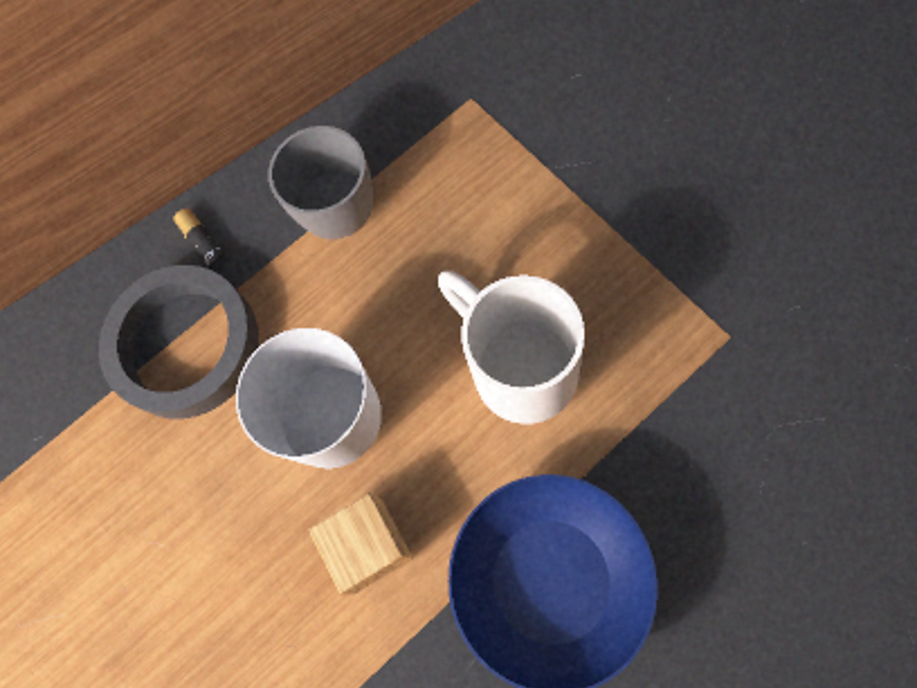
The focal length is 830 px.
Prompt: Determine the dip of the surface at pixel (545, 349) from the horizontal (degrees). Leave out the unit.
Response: 0

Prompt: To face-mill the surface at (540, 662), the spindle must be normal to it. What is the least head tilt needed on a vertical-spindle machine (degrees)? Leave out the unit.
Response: 49

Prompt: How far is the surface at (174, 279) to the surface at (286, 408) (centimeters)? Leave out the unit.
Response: 11.7

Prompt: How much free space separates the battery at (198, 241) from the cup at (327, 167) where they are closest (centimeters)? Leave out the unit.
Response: 5.5

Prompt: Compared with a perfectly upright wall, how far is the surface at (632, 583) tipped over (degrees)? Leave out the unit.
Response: 38

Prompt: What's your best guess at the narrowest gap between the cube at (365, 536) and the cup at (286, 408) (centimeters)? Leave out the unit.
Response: 2.8

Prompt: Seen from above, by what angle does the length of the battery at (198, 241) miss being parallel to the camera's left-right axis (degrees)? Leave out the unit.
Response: 51

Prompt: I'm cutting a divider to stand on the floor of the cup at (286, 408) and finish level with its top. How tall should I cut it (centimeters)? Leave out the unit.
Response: 7.0

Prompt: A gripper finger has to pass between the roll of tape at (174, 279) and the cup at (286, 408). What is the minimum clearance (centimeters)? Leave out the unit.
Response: 3.1

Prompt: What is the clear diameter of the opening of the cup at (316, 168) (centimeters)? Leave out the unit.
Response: 6.0

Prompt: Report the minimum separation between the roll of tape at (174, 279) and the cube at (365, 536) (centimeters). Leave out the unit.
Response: 11.2

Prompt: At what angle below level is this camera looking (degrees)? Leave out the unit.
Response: 73

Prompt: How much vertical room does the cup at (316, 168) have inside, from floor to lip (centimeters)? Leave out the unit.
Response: 5.1

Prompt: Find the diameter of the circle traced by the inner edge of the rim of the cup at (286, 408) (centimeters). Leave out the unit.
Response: 7.3

